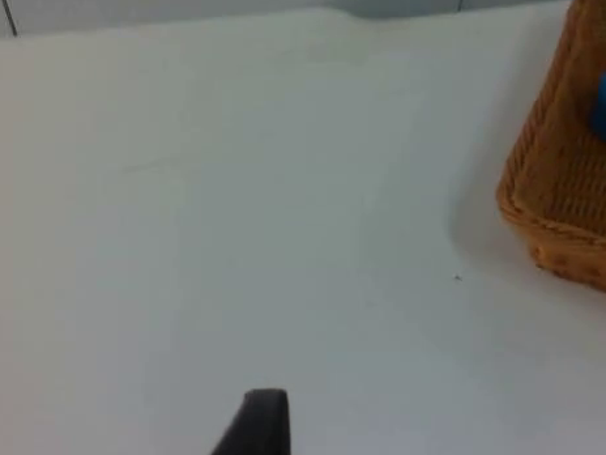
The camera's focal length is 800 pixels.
What is the distance between the camera and the point at (x=140, y=195)? Roughly is fine. Don't use digits. Fifty-nine centimetres.
If you stretched a string from the point at (x=13, y=32) straight to the point at (x=542, y=47), how long would it be? Roughly is fine. Don't use digits. Forty-six centimetres.
Is the point at (x=21, y=356) in excess of 40 centimetres from the lens? (Y/N) Y.
The point at (x=397, y=59) to the point at (x=493, y=4), how far? Roughly is fine. Don't use digits. Fourteen centimetres.
How far is the point at (x=221, y=453) away from the point at (x=140, y=195)? Roughly is fine. Don't use digits. Fifty-one centimetres.
